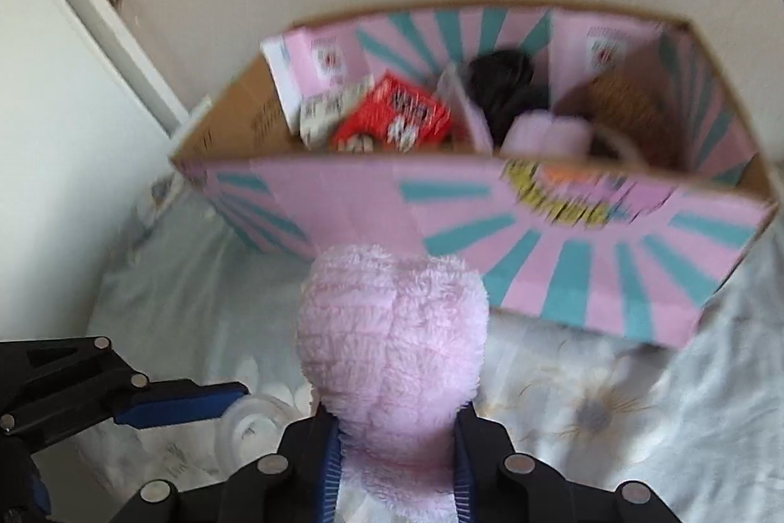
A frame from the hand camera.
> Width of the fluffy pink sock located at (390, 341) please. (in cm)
about 4.9 centimetres
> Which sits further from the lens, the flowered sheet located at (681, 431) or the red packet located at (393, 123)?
the red packet
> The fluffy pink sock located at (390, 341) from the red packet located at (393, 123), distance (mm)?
about 155 millimetres
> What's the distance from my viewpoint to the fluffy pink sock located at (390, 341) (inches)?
about 3.9 inches
